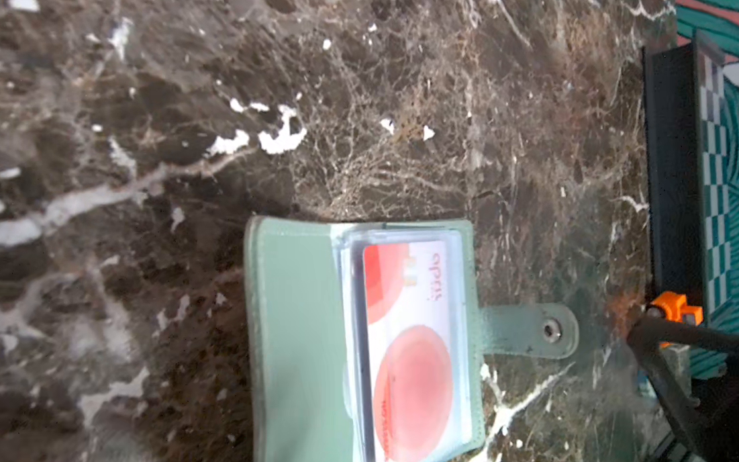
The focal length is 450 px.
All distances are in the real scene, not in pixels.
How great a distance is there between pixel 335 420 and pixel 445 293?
8.5 cm

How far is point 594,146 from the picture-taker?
376 millimetres

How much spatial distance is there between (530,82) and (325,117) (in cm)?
17.7

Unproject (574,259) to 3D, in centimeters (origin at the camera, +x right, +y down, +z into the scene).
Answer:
(14.0, 2.1, 33.8)

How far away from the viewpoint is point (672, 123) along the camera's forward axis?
1.506 ft

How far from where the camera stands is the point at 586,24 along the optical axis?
376 millimetres

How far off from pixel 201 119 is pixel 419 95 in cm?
11.3

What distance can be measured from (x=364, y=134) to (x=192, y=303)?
9.8 centimetres

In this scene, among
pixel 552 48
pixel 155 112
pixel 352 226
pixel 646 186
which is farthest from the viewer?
pixel 646 186

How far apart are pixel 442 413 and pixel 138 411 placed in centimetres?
13.3

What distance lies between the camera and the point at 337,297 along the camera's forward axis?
0.157 metres

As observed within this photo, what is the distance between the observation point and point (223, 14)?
0.147m

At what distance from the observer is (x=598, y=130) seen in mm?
384

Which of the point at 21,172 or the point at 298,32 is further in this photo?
the point at 298,32

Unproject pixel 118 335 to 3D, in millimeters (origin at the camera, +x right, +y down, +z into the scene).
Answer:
(-68, 26, 112)

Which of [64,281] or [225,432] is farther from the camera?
[225,432]

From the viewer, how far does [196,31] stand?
0.139 metres

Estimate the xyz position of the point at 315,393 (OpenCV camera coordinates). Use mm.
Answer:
(-17, 47, 133)

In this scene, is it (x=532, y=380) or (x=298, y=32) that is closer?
(x=298, y=32)

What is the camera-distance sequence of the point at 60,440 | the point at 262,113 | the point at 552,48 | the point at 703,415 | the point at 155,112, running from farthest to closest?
1. the point at 552,48
2. the point at 703,415
3. the point at 262,113
4. the point at 155,112
5. the point at 60,440

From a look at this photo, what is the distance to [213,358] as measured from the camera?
13.1cm

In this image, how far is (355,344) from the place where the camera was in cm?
16.3

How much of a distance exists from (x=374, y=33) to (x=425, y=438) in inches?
6.33
